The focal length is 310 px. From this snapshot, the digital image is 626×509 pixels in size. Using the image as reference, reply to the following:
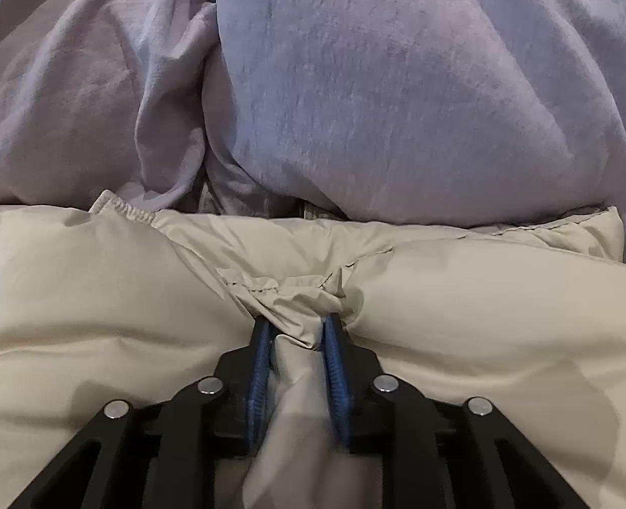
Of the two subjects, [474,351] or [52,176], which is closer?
[474,351]

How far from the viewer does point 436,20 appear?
0.303 feet

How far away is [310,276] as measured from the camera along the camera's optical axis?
0.123 metres

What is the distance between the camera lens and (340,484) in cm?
7.1

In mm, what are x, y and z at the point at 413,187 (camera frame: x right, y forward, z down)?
(48, 142, -32)

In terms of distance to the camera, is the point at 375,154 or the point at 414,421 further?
the point at 375,154

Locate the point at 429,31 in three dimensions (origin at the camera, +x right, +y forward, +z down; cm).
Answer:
(4.8, 9.5, -8.9)

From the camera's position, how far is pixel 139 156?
0.161m

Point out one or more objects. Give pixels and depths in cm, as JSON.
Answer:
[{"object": "paler pillow-like mound", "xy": [399, 70], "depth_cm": 10.8}]

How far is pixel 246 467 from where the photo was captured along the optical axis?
69 millimetres

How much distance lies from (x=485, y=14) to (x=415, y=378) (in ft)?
0.491

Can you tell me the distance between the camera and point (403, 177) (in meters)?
0.140

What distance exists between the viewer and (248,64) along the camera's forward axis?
0.431 feet

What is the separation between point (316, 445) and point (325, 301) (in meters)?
0.053

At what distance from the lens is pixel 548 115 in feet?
0.331

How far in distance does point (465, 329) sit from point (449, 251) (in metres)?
0.031

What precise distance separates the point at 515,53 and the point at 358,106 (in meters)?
0.079
